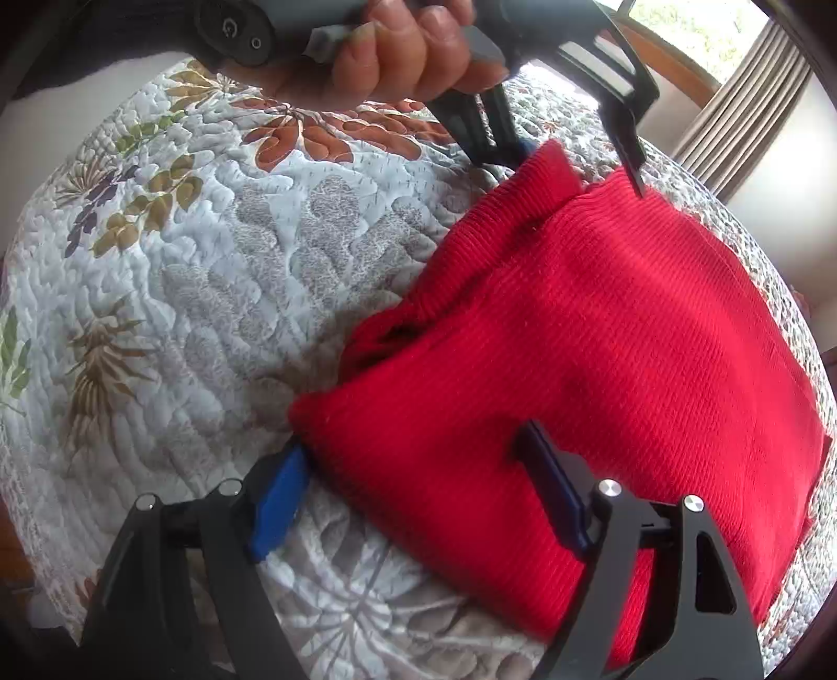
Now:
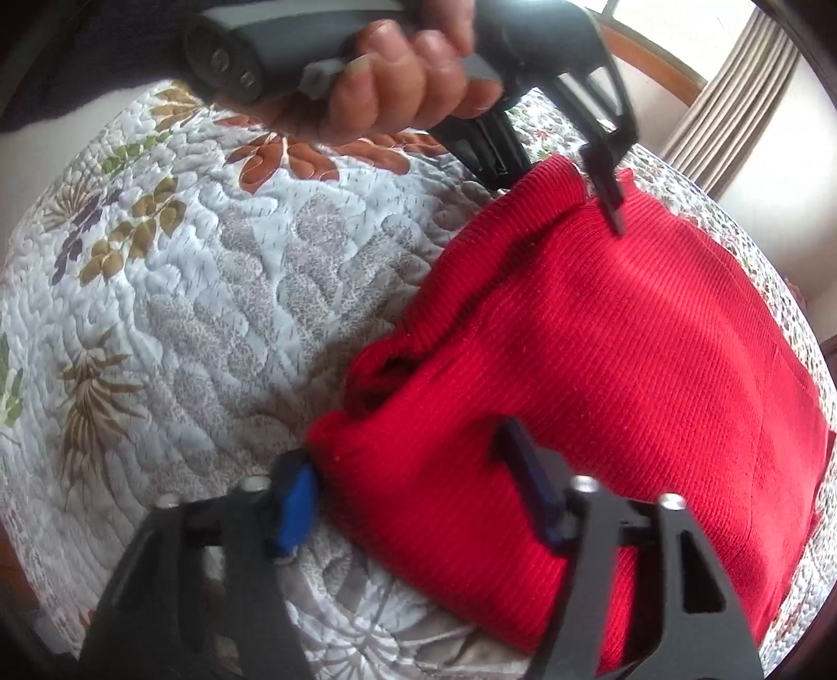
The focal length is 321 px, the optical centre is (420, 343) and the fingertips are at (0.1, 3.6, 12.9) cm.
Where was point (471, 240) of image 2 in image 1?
[476, 220]
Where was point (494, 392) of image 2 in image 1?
[496, 363]
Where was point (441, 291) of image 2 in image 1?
[446, 266]
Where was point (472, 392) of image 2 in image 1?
[475, 361]
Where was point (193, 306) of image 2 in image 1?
[207, 275]
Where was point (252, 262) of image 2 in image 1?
[267, 235]
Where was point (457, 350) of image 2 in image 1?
[459, 320]
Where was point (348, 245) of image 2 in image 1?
[359, 222]
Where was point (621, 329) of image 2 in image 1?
[619, 312]
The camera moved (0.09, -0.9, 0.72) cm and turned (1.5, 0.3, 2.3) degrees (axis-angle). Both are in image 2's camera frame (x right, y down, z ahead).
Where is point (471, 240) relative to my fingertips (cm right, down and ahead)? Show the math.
Same point in image 1: (476, 220)
Lens distortion: too large to triangulate
Depth by eye ≈ 13.5 cm
Right of the camera ≈ 2.2 cm
Down from the camera ≈ -4.5 cm
From the fingertips = (right, down, depth) - fingertips = (2.2, -4.5, 13.5) - (0.1, 3.6, 12.9) = (2.1, -8.1, 0.6) cm
Would the fingertips close on that exact spot? no
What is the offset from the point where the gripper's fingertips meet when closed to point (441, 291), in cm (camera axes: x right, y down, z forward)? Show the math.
Same point in image 1: (446, 266)
Lens distortion: too large to triangulate
Depth by eye ≈ 13.0 cm
Right of the camera = (x - centre x) * depth / focal length = (441 - 420) * 13.0 / 321 = 0.9 cm
Down from the camera = (y - centre y) * depth / focal length = (291 - 343) * 13.0 / 321 = -2.1 cm
From the fingertips = (right, down, depth) - fingertips = (0.9, -2.1, 13.0) - (0.1, 3.6, 12.9) = (0.8, -5.7, 0.1) cm
Would the fingertips close on that exact spot? no
